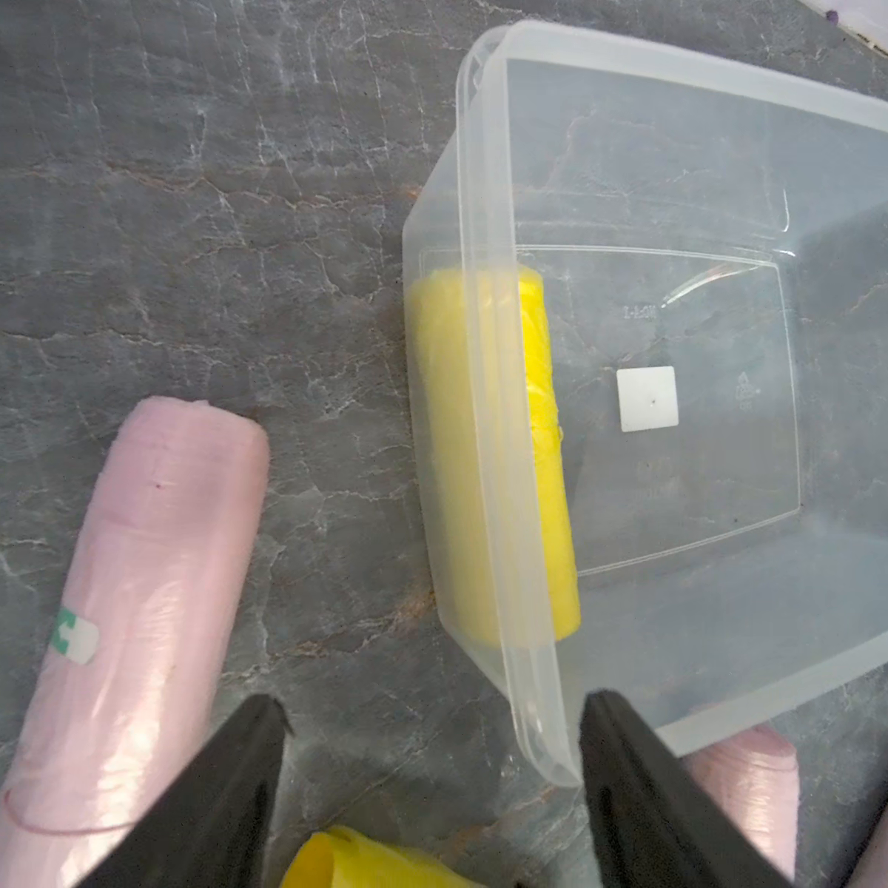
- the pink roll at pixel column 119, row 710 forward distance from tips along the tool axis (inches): 0.9
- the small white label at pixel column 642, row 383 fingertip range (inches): 8.6
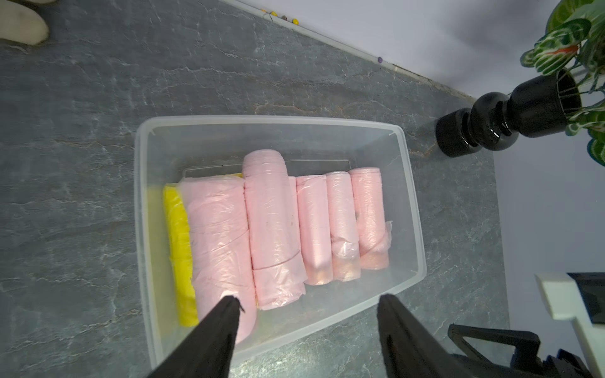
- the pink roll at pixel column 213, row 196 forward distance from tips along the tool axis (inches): 4.0
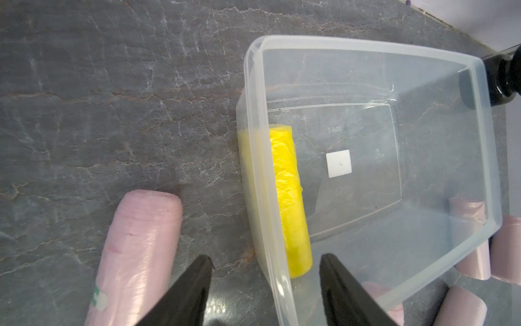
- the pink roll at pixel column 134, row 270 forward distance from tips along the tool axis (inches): 0.6
